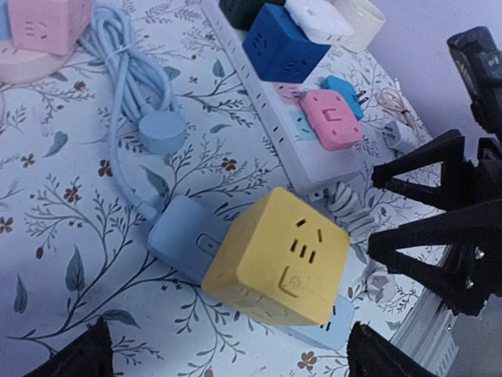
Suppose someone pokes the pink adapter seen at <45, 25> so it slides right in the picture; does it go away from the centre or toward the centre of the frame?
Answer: toward the centre
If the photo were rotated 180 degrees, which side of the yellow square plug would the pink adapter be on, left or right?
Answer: right
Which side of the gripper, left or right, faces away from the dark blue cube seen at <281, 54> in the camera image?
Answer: left
